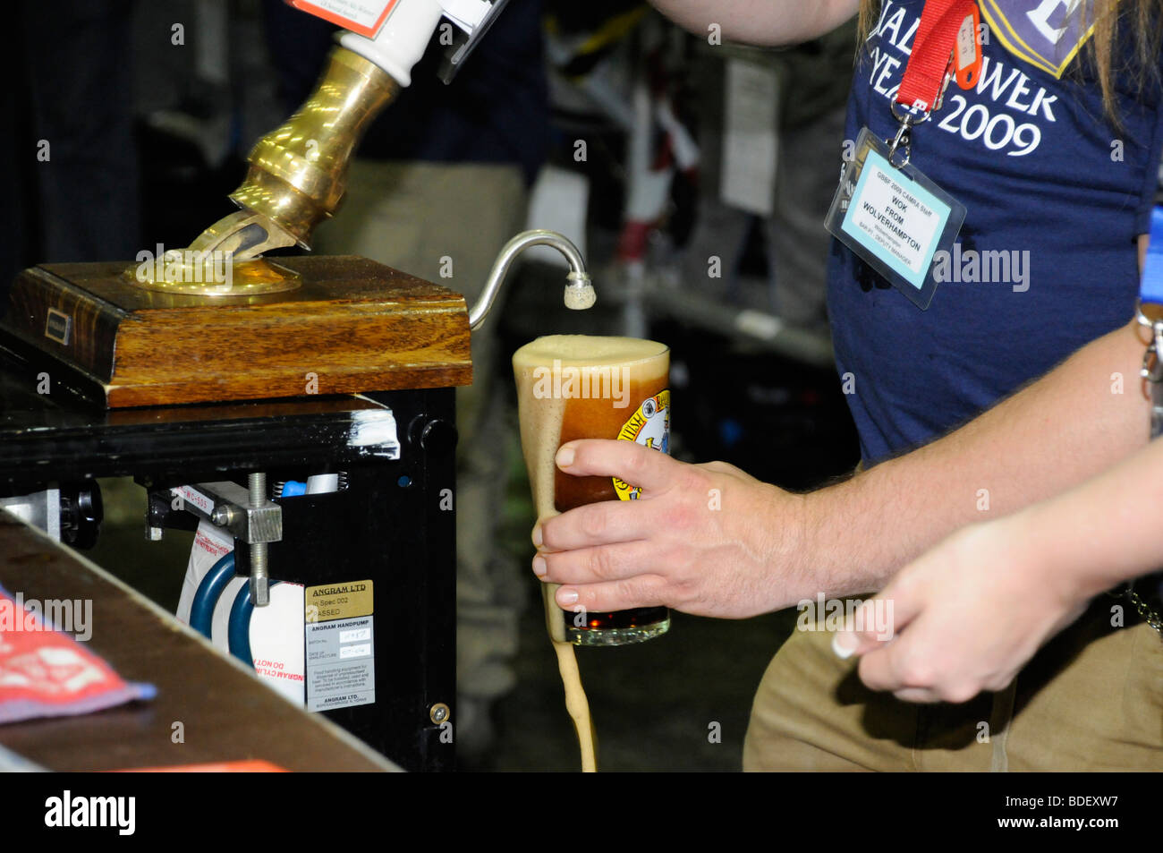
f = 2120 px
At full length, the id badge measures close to 3.5 in.
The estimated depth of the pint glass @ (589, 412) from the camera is 40.8 in.
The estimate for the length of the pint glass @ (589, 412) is 6.0 in.
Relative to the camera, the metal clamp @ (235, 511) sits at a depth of 41.3 in.
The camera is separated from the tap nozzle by 43.8 in.
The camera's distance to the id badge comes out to 44.3 in.
